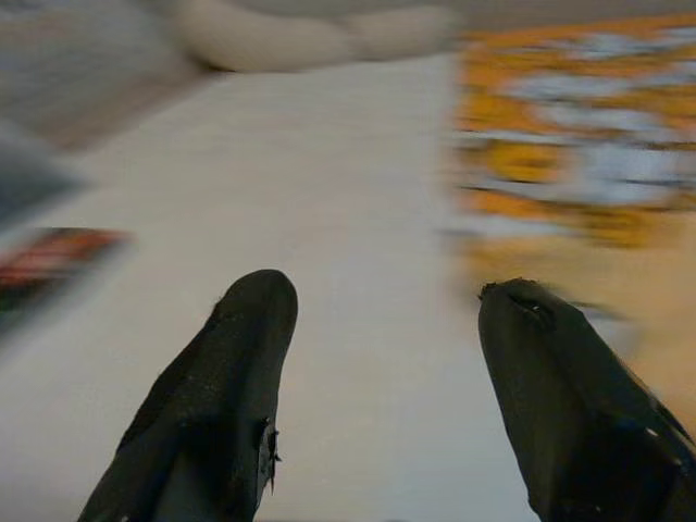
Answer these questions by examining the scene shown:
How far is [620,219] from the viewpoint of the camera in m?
0.409

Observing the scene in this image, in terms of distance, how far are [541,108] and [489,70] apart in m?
0.242

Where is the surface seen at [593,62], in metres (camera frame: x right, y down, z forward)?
(0.455, -0.379, 0.829)

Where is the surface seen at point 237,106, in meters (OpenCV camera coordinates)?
(-0.238, -0.325, 0.913)

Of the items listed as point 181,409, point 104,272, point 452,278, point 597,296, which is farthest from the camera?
point 104,272

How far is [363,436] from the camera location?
0.285 metres

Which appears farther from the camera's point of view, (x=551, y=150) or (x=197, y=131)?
(x=197, y=131)

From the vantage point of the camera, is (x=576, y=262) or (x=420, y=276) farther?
(x=420, y=276)

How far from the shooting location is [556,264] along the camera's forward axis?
0.296 meters

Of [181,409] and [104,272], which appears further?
[104,272]

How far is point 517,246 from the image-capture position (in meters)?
0.312

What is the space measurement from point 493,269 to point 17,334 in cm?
41.8

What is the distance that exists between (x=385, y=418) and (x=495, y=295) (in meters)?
0.218

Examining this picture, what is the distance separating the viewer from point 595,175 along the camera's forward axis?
0.471 m

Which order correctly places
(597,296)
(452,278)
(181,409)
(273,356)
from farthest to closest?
(452,278)
(597,296)
(273,356)
(181,409)

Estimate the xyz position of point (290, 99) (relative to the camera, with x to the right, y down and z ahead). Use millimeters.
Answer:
(-126, -334, 903)

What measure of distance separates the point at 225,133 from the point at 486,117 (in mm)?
458

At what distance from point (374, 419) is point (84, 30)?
1.032m

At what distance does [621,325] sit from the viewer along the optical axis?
0.897ft

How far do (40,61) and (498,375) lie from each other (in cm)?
107.0

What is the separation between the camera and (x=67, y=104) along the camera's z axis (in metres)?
0.877

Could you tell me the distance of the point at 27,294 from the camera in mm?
434

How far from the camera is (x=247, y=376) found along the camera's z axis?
6.6 cm
